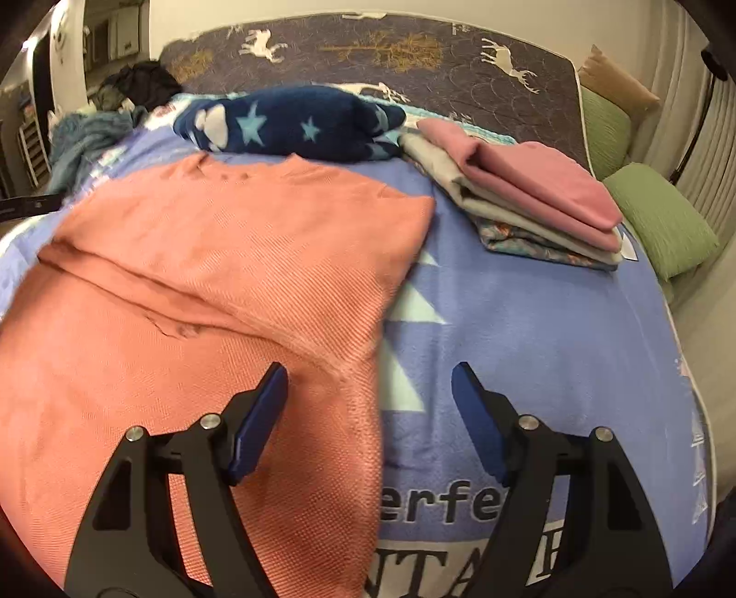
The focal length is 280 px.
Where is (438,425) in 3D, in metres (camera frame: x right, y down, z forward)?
(0.031, 0.060, 0.116)

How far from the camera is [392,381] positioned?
0.128 m

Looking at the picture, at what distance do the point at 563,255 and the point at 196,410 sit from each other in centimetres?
28.8

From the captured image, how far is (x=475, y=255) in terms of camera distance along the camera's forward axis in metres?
0.198

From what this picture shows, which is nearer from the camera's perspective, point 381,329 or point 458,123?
point 381,329

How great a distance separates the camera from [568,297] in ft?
0.602

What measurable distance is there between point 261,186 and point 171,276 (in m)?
0.121

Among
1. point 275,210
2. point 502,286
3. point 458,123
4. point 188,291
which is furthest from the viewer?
point 458,123

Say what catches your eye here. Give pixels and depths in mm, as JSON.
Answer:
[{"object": "salmon-orange knit garment", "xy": [220, 257], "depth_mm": 159}, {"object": "rolled navy star blanket", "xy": [294, 122], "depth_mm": 258}, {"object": "bedspread", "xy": [543, 331], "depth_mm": 157}]

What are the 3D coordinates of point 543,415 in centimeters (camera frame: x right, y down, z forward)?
(9.2, 6.5, 11.9)

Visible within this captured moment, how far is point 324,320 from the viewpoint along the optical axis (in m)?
0.137

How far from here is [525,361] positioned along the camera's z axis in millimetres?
141

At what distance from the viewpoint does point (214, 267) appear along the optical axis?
5.93 inches

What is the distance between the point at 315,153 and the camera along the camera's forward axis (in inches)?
10.91

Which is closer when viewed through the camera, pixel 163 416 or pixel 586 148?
pixel 163 416

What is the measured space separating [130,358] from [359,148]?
11.48 inches

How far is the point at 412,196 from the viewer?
0.243 meters

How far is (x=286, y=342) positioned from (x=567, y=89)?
1269 millimetres
